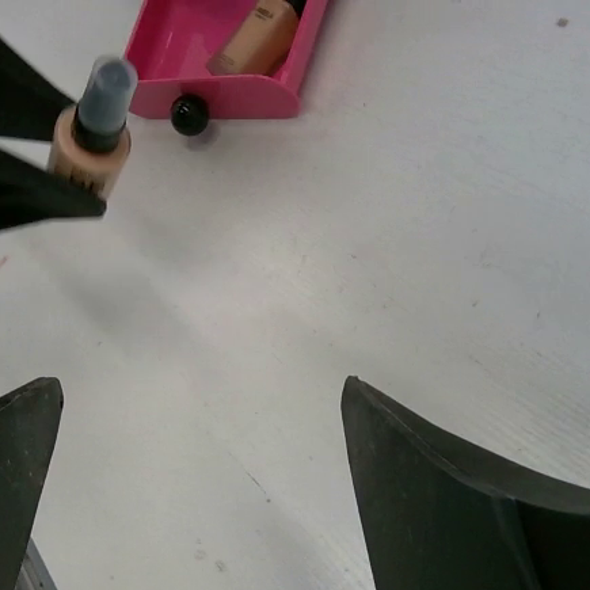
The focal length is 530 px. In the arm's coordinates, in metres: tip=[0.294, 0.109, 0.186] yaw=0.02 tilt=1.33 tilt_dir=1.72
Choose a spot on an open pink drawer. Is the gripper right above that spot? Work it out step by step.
Open pink drawer: at (229, 98)
Where the gripper would land: (358, 476)
Gap right in the image ≈ -0.059 m
Gap up in the image ≈ 0.270 m
Image right, in the arm's axes = (cos(yaw), sin(yaw)) = (cos(0.02), sin(0.02)) = (1.000, 0.020)
Image up, in the arm's axes = (-sin(yaw), cos(yaw)) = (-0.020, 1.000)
Move = gap right × image right + gap up × image up = -0.059 × (1.000, 0.020) + 0.270 × (-0.020, 1.000) = (-0.064, 0.269) m
Goal = tip + move = (0.294, 0.109) + (-0.064, 0.269) = (0.230, 0.378) m
Distance to move = √((-0.064)² + 0.269²) = 0.277 m
Lined up (within 0.02 m)? 0.277 ≥ 0.02, so no
